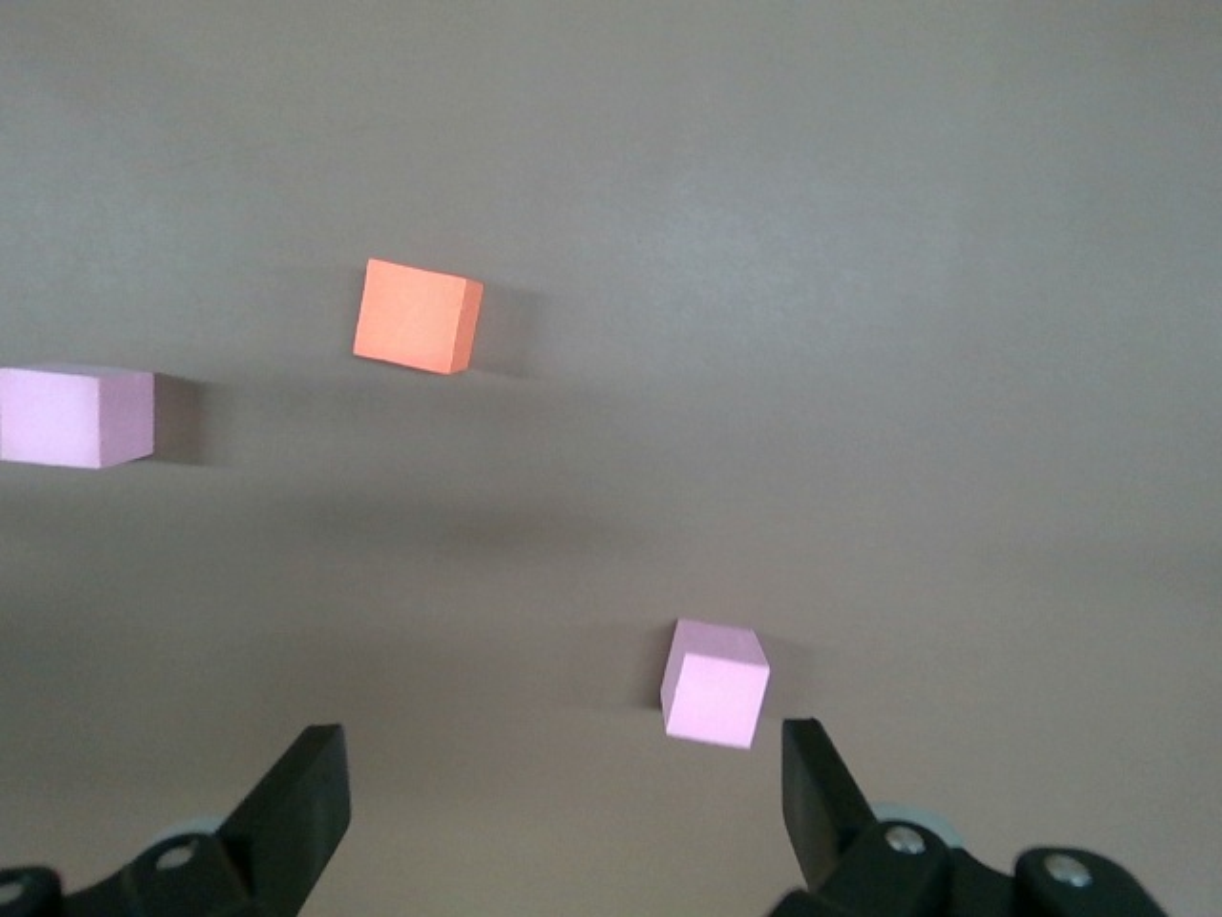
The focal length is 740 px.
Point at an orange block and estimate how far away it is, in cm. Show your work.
Pixel: (417, 319)
Edge pixels: (361, 307), (474, 329)
Size in pixels = √((474 - 361)² + (329 - 307)²) = 115 px
True size ≈ 7.0 cm
Depth = focal length · true size / size in pixels = 740 · 7.0 / 115 = 45.0 cm
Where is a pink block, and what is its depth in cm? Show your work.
Pixel: (715, 682)
Edge pixels: (704, 740), (725, 627)
Size in pixels = √((725 - 704)² + (740 - 627)²) = 115 px
True size ≈ 8.0 cm
Depth = focal length · true size / size in pixels = 740 · 8.0 / 115 = 51.5 cm
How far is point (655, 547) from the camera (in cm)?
54.4
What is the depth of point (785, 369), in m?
0.518
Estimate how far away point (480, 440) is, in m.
0.529
